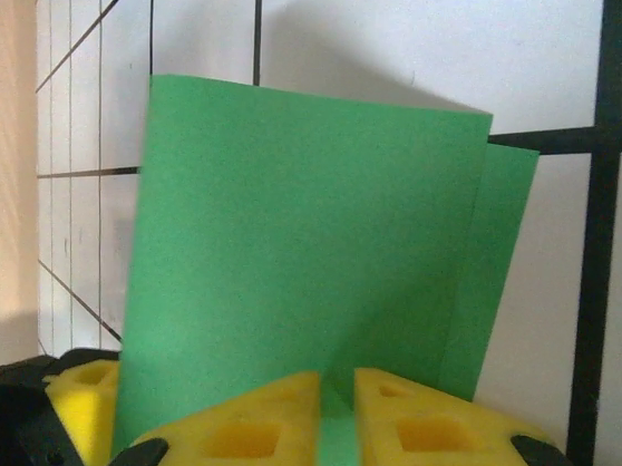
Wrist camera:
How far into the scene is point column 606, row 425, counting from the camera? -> roughly 6.4cm
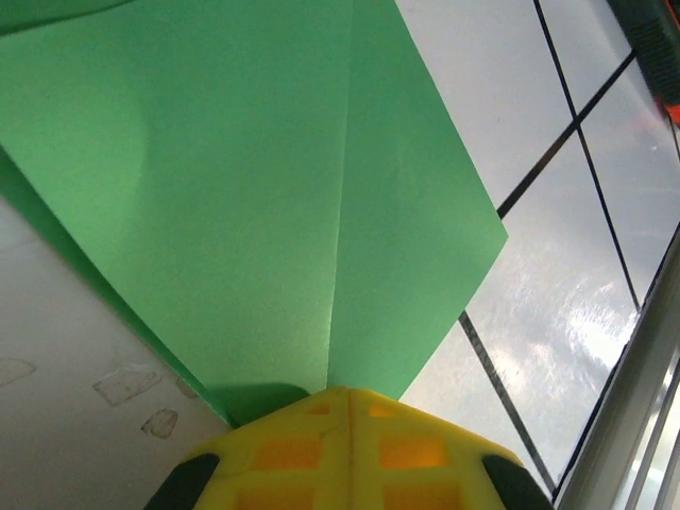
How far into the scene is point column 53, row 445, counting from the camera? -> roughly 6.4cm
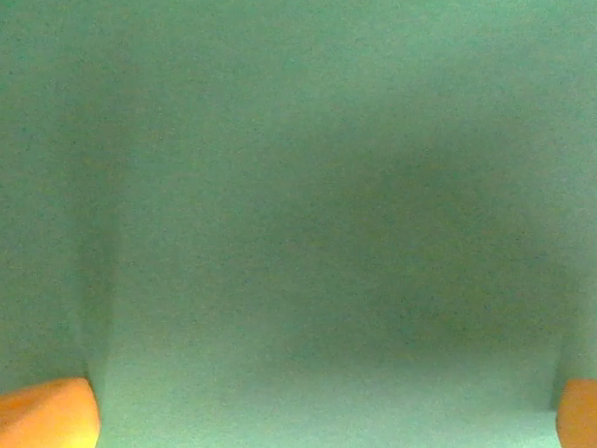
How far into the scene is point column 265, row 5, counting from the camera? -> roughly 7.7cm
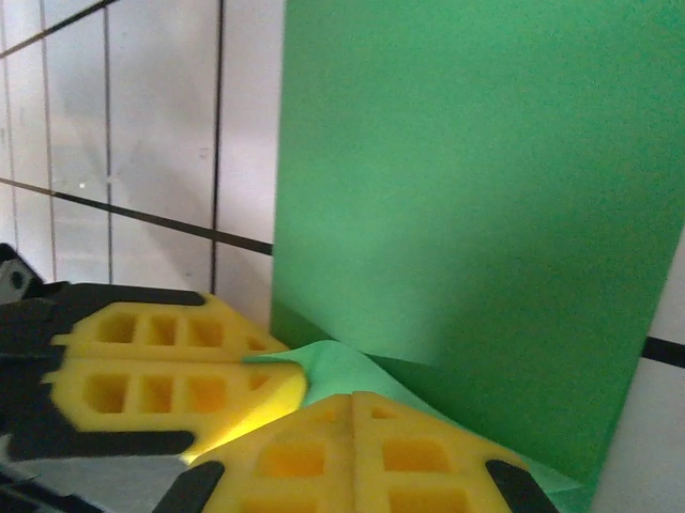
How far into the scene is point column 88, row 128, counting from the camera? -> roughly 23.3cm
